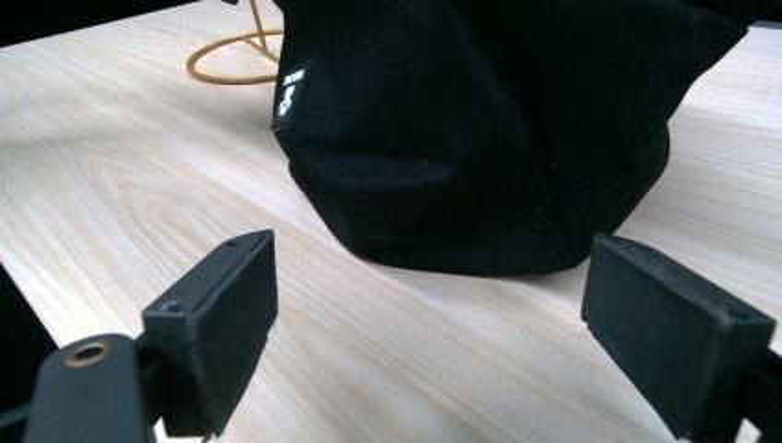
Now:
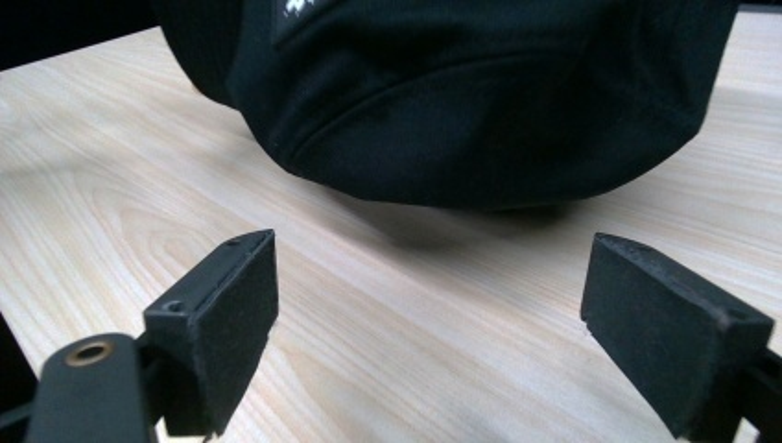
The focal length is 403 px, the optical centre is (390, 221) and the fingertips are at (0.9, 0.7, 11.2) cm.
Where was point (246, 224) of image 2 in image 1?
[240, 198]
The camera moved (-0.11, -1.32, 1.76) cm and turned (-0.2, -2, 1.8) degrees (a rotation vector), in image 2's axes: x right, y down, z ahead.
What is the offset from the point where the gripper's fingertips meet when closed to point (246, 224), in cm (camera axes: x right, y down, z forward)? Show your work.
In image 1: (240, 198)
Lens distortion: small
Without the rotation = (240, 198) rotated by (0.2, 2, -1.8) degrees = (255, 201)
Shift in y = 201 - 224 = -23 px
Pixels from centre = 201 - 221 = -20 px
Depth = (focal length * move down - pixels from centre * move ahead) / shift = (403 * (-1.32) - (-20) * 1.76) / (-23) = (-531.96 - (-35.2)) / (-23) = -496.76 / (-23) = 21.6 cm
Right of the camera = (x - centre x) * depth / focal length = (246 - 390) * 21.6 / 403 = -7.7 cm
Down from the camera = (y - centre y) * depth / focal length = (224 - 221) * 21.6 / 403 = 0.2 cm
From the fingertips = (right, down, depth) - fingertips = (-7.7, 0.2, 21.6) - (0.9, 0.7, 11.2) = (-8.6, -0.5, 10.4) cm
If I closed now, would that point be between the fingertips? no
